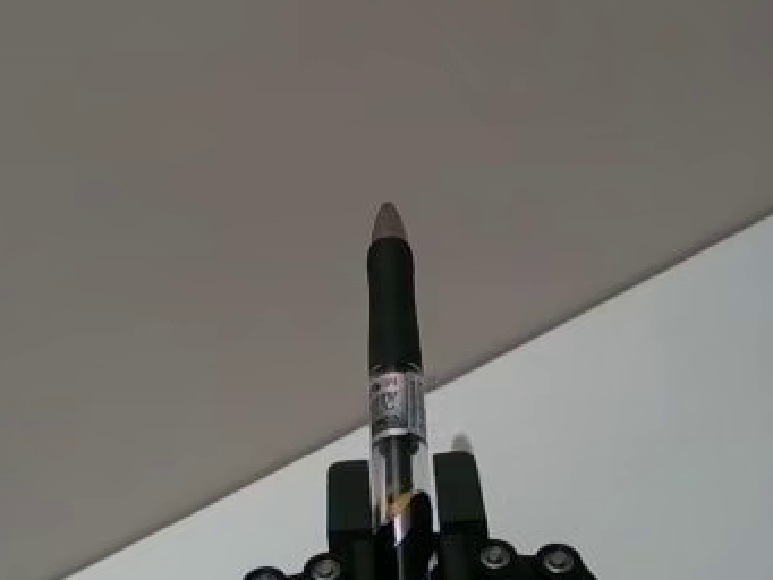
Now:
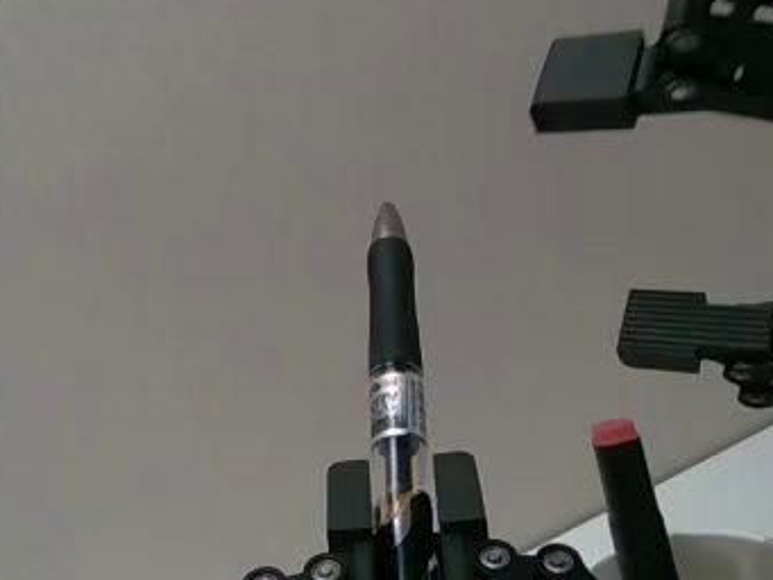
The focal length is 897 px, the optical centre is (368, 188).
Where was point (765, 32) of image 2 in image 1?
moved
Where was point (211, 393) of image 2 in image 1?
[352, 43]
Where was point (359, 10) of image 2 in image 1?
out of view
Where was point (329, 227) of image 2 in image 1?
out of view
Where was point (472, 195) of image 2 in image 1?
out of view
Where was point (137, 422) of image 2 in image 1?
[257, 82]
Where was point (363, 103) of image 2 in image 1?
out of view
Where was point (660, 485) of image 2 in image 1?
out of view
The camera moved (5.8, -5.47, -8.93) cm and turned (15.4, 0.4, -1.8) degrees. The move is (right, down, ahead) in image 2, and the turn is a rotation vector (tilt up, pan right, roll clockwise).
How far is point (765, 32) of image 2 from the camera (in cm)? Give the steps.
Match in image 1: it moved, so can't triangulate
Depth by eye ~ 13.8 cm
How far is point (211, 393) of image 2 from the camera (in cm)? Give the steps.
Match in image 1: (352, 43)
Lens distortion: small
With the camera's turn undone = (352, 43) rotated by (-15.4, -0.4, 1.8) degrees = (347, 285)
Parallax in x = 347 - 211 = 136 px
Pixels from centre = 347 - 368 = -21 px
Depth = (focal length * move right - pixels from centre * move ahead) / parallax = (897 * 5.8 - (-21) * (-8.93)) / 136 = (5202.6 - 187.53) / 136 = 5015.07 / 136 = 36.9 cm
